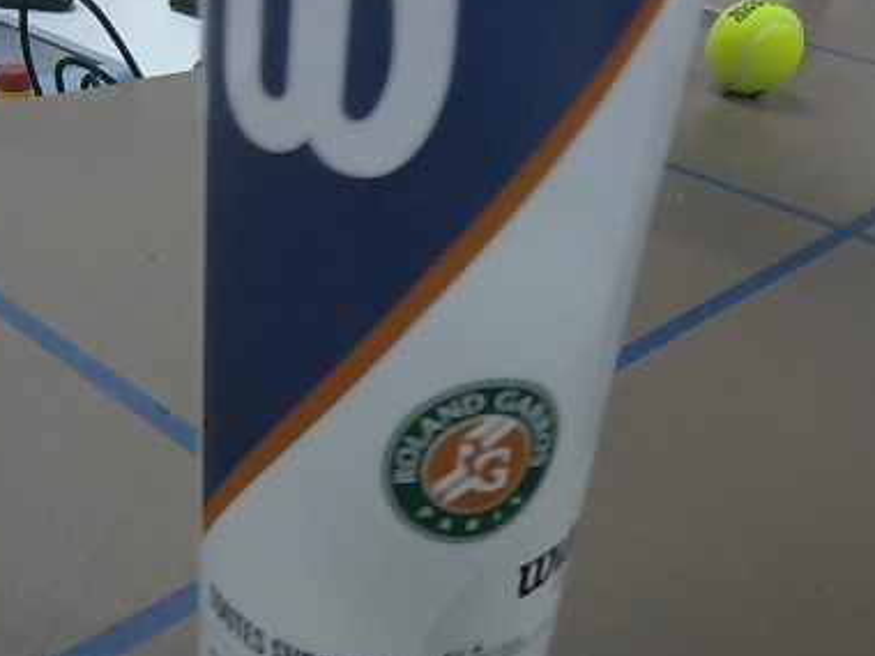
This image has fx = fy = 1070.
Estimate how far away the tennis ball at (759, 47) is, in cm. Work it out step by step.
True size ≈ 6.6 cm
Opposite edges: (708, 47), (802, 47)
Size in pixels = 802 − 708 = 94 px
Distance = focal length × true size ÷ size in pixels = 1070 × 6.6 ÷ 94 = 75.1 cm
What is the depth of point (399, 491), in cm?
17.0
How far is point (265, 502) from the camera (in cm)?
17.8
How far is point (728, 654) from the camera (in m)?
0.304
